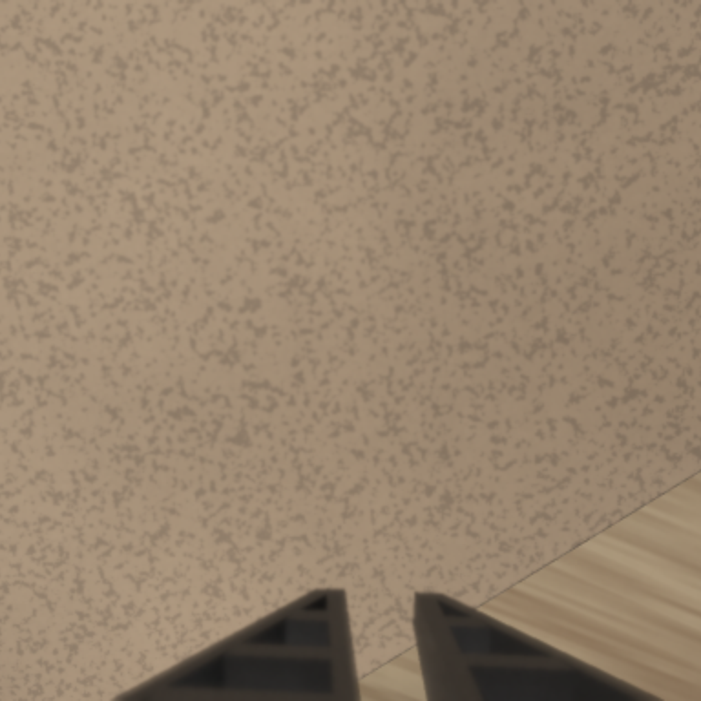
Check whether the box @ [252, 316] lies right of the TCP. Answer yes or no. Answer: No
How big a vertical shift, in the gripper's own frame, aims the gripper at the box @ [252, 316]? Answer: Up by 3.2 cm
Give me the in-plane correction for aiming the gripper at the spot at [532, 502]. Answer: Right by 2.7 cm / up by 0.2 cm
